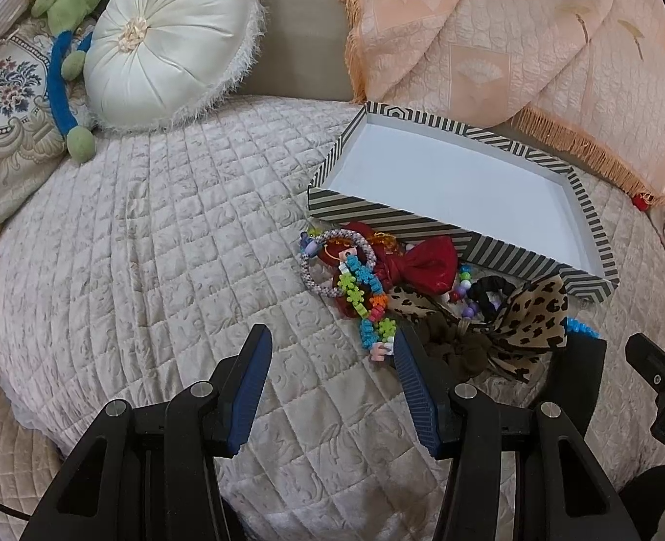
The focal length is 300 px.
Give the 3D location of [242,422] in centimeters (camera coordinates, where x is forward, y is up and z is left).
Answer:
(7.5, -4.3, 2.5)

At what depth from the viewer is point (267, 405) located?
181 mm

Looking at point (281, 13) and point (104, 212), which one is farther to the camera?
point (281, 13)

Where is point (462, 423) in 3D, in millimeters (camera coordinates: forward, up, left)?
(67, -41, -34)

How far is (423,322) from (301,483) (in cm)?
13.3

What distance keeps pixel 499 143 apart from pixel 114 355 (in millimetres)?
512

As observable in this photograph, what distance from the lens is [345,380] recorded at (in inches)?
7.61

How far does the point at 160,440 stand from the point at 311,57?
1.901ft

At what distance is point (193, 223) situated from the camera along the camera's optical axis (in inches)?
11.05

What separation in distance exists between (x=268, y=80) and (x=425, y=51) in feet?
0.999

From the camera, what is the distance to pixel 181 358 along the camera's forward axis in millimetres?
196

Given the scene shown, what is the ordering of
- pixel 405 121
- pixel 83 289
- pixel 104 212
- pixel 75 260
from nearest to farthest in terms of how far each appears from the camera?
pixel 83 289 → pixel 75 260 → pixel 104 212 → pixel 405 121

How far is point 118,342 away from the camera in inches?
7.83

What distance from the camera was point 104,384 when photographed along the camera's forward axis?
0.596 ft

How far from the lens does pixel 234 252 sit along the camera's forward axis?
0.258 meters

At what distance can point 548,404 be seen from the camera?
6.5cm

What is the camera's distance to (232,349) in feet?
0.662

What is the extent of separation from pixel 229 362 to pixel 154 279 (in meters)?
0.194

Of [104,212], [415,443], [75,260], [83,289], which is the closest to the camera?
[415,443]

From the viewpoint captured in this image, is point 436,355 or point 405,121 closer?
point 436,355

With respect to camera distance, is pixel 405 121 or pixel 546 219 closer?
pixel 546 219

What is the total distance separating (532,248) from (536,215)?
0.211ft

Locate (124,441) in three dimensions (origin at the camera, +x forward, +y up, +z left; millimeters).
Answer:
(53, -43, 51)
